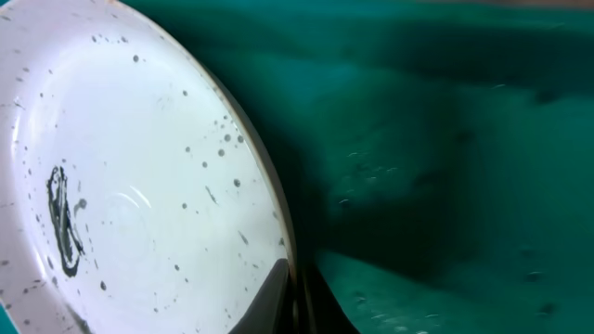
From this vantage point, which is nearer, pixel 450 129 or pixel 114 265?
pixel 450 129

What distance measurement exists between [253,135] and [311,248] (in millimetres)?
46

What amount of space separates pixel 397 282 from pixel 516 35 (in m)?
0.081

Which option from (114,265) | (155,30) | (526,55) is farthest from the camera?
(114,265)

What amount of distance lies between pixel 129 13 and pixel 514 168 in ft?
0.429

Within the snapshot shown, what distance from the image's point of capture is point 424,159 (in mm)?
93

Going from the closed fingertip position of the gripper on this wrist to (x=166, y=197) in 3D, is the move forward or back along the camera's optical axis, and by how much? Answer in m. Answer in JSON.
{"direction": "forward", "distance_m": 0.021}

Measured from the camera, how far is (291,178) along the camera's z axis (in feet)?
0.364

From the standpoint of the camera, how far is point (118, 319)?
14.0 centimetres

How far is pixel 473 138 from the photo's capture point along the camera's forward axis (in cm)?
8.7

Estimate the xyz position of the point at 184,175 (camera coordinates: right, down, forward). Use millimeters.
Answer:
(-40, 4, 111)

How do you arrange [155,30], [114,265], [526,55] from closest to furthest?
[526,55], [155,30], [114,265]

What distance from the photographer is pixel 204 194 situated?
10.9 centimetres

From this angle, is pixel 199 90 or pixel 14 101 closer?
pixel 199 90

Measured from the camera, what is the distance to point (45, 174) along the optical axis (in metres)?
0.142

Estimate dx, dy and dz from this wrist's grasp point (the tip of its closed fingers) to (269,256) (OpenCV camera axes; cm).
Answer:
(-0.8, -0.4, 0.8)

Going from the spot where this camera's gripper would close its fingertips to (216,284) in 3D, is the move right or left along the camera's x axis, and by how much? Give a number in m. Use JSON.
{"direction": "left", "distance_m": 0.029}

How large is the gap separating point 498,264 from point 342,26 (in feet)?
0.283

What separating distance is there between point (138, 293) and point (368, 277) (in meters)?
0.099

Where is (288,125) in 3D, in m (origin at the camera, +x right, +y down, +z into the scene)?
(-0.002, -0.014, 0.109)

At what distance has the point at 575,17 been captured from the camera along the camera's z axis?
0.246 feet

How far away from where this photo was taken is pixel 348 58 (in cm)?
9.7

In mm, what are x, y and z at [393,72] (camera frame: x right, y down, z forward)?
(31, -29, 93)

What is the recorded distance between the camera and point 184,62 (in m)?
0.103

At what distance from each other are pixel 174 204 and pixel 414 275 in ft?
0.293

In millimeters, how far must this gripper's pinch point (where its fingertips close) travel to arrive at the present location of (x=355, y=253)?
24
